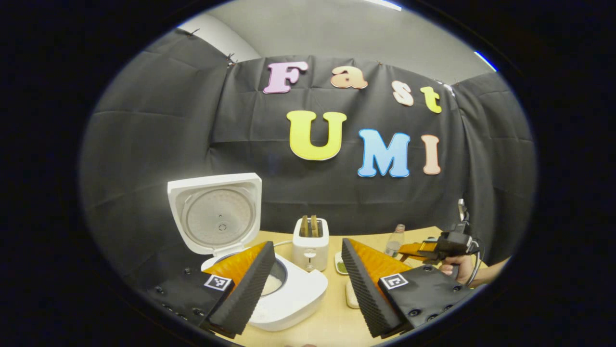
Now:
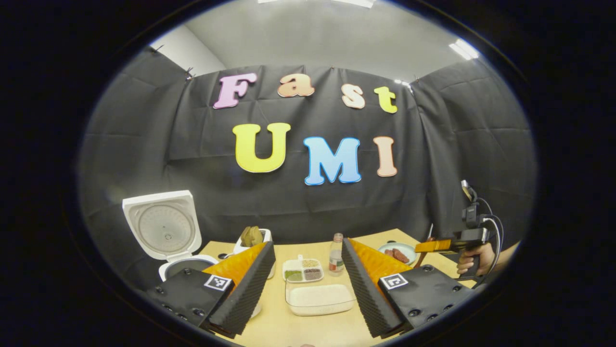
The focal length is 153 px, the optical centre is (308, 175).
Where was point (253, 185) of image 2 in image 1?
[305, 173]
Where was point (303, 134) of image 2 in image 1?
[358, 125]
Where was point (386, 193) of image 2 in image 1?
[429, 190]
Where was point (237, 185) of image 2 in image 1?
[287, 172]
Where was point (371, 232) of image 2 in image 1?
[413, 227]
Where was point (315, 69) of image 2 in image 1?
[365, 64]
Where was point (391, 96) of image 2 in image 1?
[436, 97]
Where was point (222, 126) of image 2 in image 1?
[273, 111]
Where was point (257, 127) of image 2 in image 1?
[312, 114]
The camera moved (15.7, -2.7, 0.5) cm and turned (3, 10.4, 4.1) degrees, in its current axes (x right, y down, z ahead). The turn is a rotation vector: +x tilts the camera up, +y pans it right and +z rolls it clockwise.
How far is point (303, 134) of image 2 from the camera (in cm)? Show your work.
In image 1: (358, 125)
Lens distortion: too large to triangulate
Estimated depth ≈ 91.9 cm
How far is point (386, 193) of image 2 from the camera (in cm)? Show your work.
In image 1: (429, 190)
Lens distortion: too large to triangulate
Estimated depth ≈ 98.5 cm
